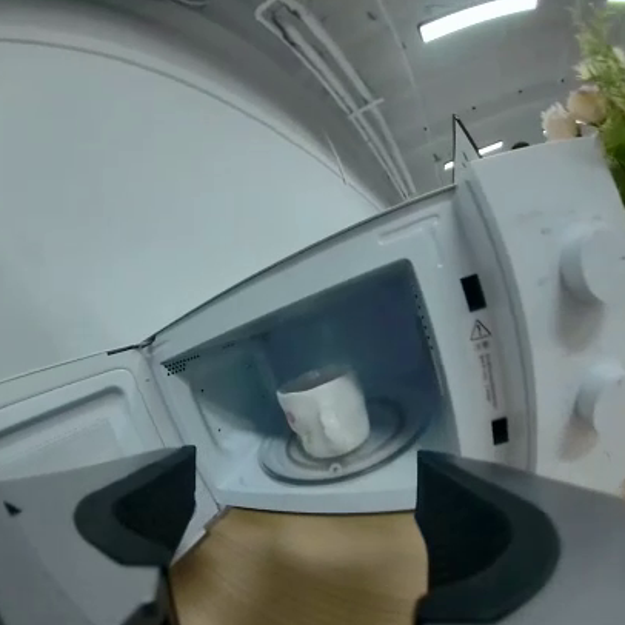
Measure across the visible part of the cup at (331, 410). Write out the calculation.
Actual size ≈ 8.9 cm
Edge pixels: (291, 429), (363, 396)
Apparent size = sqrt((363 - 291)^2 + (429 - 396)^2) = 79 px
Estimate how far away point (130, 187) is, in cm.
44.5
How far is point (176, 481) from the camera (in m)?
0.066
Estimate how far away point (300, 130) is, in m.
1.550
